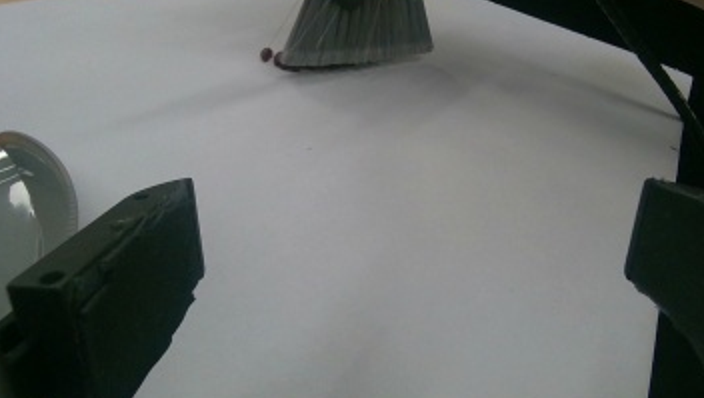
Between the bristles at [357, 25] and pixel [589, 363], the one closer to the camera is pixel [589, 363].
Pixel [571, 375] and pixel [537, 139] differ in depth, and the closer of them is pixel [571, 375].
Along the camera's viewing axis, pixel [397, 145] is 29 cm out.
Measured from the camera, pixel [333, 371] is 17 cm away.
